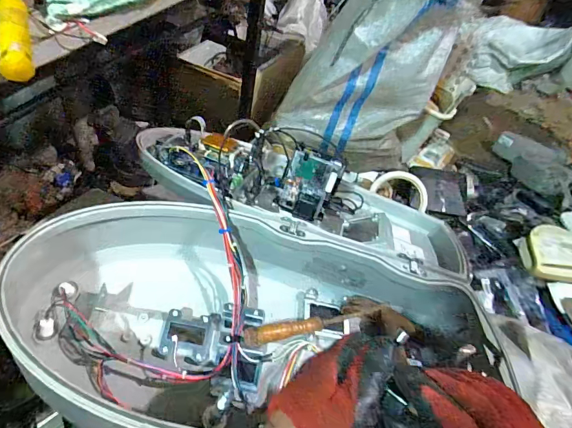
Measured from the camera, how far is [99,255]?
1.785 feet

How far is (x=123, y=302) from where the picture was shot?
534mm

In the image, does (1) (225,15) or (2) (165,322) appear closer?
(2) (165,322)

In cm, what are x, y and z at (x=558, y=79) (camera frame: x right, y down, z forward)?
(120.5, -61.6, 175.3)

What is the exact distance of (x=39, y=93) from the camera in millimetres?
999

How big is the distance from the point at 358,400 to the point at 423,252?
0.43m

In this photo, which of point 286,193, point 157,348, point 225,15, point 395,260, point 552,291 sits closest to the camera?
point 157,348

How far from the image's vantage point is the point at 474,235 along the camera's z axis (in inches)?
47.54

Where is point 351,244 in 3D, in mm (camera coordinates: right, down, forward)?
(91, 42, 559)

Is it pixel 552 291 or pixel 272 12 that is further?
pixel 272 12

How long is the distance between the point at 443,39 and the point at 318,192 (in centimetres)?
59.1

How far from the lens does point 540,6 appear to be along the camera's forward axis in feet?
5.24

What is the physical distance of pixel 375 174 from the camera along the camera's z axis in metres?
1.22

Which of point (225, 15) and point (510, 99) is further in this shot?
point (510, 99)

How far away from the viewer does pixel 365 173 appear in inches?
48.82

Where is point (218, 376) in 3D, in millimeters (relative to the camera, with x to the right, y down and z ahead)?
(-93, 210, 500)

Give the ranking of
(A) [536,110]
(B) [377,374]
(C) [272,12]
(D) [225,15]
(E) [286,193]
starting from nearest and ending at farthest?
(B) [377,374] → (E) [286,193] → (D) [225,15] → (C) [272,12] → (A) [536,110]

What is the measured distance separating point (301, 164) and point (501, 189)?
2.693 feet

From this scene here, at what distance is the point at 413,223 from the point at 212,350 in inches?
17.68

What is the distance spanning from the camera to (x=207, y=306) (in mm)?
575

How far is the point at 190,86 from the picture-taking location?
1.09 m

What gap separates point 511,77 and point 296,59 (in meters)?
1.05

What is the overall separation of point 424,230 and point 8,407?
2.775 feet
